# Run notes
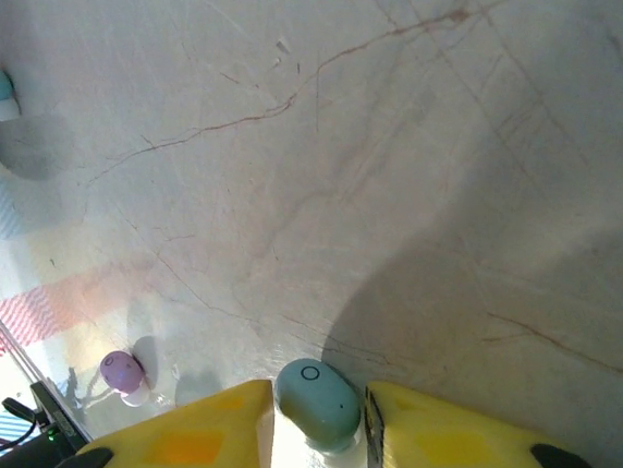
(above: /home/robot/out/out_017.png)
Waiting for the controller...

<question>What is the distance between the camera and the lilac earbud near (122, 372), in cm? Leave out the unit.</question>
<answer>19.2</answer>
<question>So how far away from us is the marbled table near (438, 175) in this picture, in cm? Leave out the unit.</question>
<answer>6.7</answer>
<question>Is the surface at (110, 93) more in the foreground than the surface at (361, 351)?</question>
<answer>nope</answer>
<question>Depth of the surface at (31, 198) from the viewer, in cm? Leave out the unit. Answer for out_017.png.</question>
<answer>24.5</answer>
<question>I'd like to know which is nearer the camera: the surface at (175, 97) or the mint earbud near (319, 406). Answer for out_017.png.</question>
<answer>mint earbud near (319, 406)</answer>
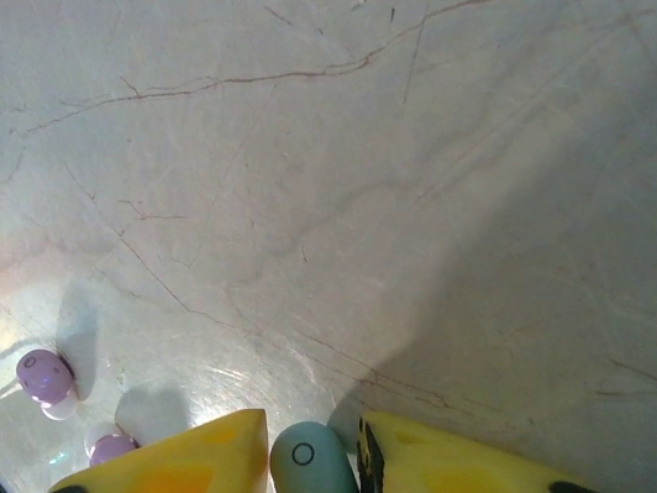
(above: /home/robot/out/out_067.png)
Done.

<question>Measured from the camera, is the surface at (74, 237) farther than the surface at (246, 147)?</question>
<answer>yep</answer>
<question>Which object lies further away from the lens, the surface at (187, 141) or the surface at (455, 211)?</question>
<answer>surface at (187, 141)</answer>
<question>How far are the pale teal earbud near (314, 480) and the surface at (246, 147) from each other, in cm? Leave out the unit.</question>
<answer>6.2</answer>
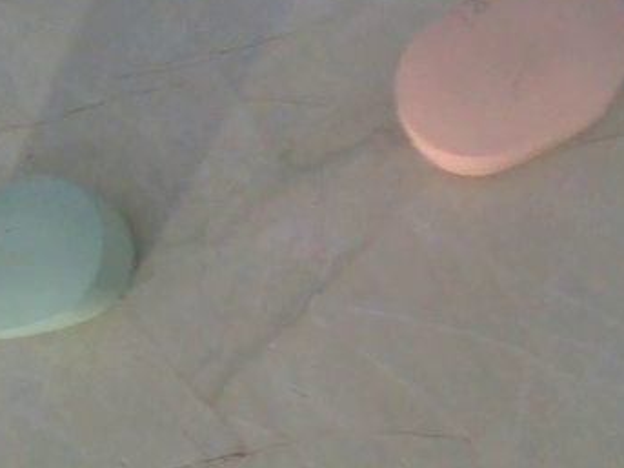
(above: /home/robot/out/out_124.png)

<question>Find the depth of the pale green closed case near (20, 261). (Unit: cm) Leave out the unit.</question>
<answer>19.3</answer>
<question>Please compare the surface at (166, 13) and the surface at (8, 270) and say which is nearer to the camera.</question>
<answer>surface at (8, 270)</answer>
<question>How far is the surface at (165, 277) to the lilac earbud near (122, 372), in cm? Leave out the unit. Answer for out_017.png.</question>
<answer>7.1</answer>
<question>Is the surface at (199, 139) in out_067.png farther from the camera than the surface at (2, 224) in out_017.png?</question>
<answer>nope</answer>
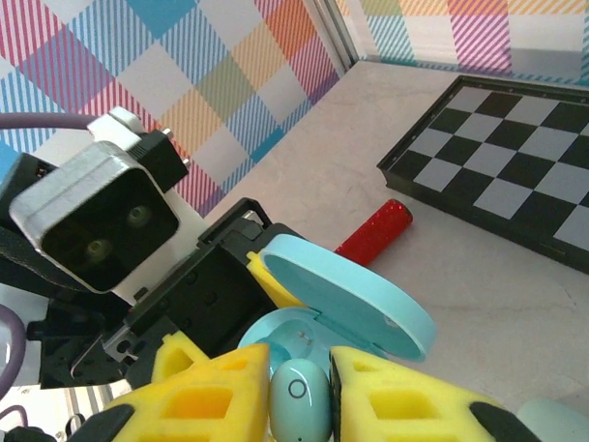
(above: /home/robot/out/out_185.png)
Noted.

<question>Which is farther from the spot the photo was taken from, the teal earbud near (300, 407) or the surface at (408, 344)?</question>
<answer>surface at (408, 344)</answer>
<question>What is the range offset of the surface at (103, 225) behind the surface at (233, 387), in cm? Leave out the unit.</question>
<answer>5.8</answer>
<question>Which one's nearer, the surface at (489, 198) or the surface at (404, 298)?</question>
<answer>surface at (404, 298)</answer>
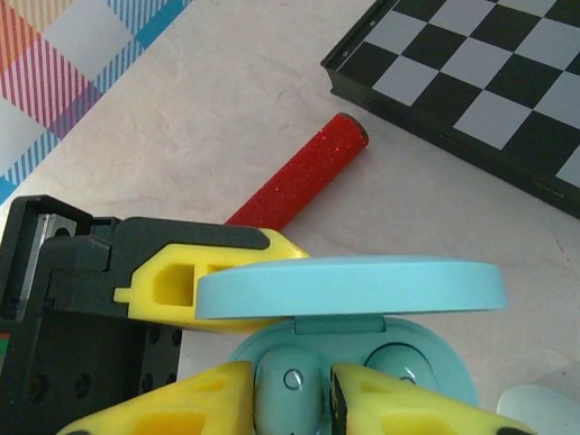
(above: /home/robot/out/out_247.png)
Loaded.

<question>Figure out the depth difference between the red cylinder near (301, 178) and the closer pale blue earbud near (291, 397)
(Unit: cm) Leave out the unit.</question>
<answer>28.6</answer>
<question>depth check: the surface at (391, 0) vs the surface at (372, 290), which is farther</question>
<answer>surface at (391, 0)</answer>
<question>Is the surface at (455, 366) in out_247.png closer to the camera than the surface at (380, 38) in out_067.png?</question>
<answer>nope</answer>
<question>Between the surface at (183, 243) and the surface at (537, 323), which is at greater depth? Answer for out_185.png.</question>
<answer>surface at (537, 323)</answer>
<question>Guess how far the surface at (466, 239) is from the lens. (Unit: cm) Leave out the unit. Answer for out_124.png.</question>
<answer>19.2</answer>
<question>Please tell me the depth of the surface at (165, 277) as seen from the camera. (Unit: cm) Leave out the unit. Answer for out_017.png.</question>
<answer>15.0</answer>
